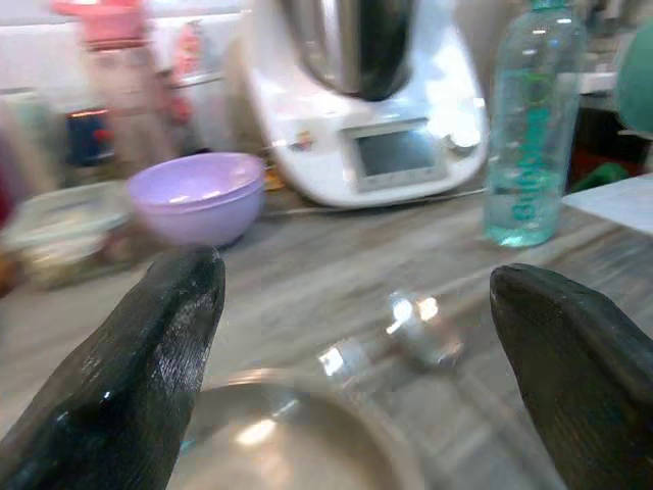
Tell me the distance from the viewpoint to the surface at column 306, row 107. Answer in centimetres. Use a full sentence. The camera is separated from the surface at column 306, row 107 by 50.4 centimetres.
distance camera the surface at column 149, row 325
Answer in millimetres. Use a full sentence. Measured from the camera, the surface at column 149, row 325 is 65 millimetres away.
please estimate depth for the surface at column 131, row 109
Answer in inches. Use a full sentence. In camera coordinates, the surface at column 131, row 109 has a depth of 18.6 inches.
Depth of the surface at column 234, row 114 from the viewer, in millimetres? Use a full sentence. The surface at column 234, row 114 is at a depth of 628 millimetres.
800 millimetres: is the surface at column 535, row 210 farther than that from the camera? No
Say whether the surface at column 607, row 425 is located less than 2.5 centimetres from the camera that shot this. No
